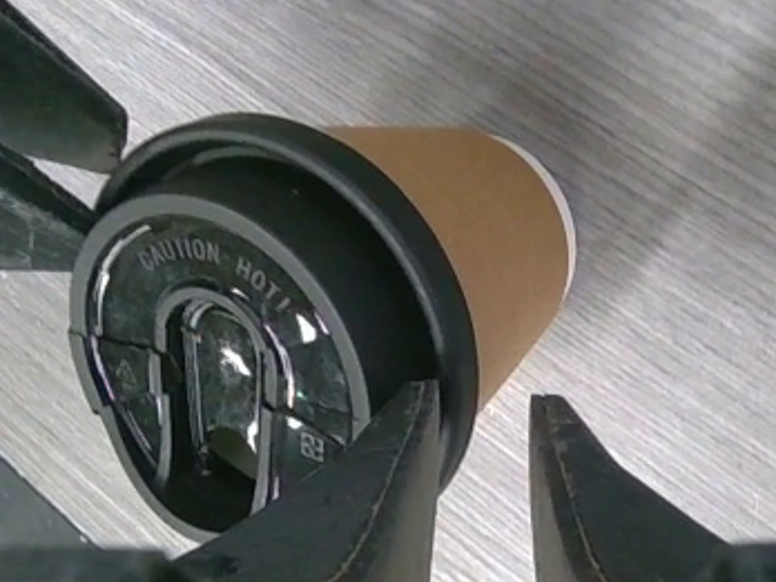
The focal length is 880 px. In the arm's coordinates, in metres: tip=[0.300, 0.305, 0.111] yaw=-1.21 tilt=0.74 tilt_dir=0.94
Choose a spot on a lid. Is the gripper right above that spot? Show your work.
Lid: at (250, 333)
Spot straight below the gripper: (648, 291)
Error right in the picture ≈ -0.039 m
Error up in the picture ≈ 0.013 m (measured parallel to the ground, though from here the point appears below the landing spot)
Picture right, in the arm's axes = (cos(yaw), sin(yaw)) = (cos(-1.21), sin(-1.21)) = (0.353, -0.936)
Picture up, in the arm's axes = (-sin(yaw), cos(yaw)) = (0.936, 0.353)
Move = error right * picture right + error up * picture up = -0.039 * (0.353, -0.936) + 0.013 * (0.936, 0.353) = (-0.002, 0.041) m
New position = tip + move = (0.300, 0.305) + (-0.002, 0.041) = (0.298, 0.346) m
Length of the move = sqrt((-0.002)^2 + 0.041^2) = 0.041 m
Lined up (within 0.02 m)? 0.041 >= 0.02, so no
